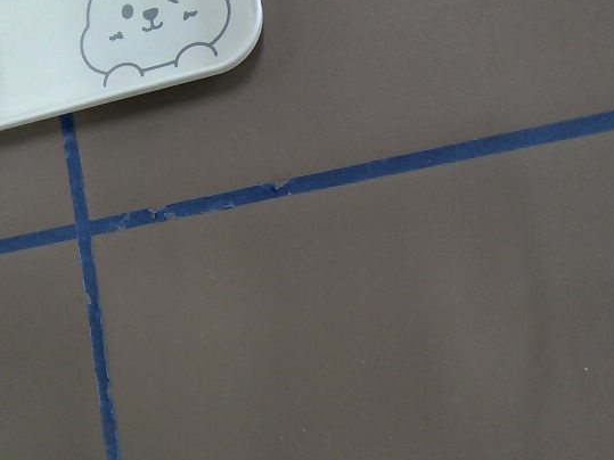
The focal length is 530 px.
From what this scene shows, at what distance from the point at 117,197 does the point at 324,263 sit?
139mm

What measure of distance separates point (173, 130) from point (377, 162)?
128 mm

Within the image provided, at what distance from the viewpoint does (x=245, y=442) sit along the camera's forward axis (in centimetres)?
31.1

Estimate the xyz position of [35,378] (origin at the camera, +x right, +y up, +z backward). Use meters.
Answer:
(-0.177, -0.097, -0.339)

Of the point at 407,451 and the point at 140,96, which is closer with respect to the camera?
the point at 407,451

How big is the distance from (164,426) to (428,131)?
0.236 metres

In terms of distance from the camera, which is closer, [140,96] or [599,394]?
[599,394]

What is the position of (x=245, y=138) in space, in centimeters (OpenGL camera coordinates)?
(-3.7, 5.6, -31.8)

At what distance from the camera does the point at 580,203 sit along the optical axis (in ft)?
0.923

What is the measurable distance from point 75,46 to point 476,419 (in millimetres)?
335

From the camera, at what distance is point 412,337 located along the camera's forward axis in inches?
11.61

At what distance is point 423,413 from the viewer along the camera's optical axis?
29.2cm

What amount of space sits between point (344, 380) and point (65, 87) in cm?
25.7

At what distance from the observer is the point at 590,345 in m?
0.277

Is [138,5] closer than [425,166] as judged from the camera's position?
No

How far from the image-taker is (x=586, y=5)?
0.285 meters

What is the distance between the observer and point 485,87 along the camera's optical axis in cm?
29.3

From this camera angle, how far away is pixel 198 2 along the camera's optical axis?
0.325 meters

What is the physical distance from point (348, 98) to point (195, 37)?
104 mm

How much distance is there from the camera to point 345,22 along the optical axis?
309 mm

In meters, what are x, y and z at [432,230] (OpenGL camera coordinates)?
(0.070, 0.000, -0.295)
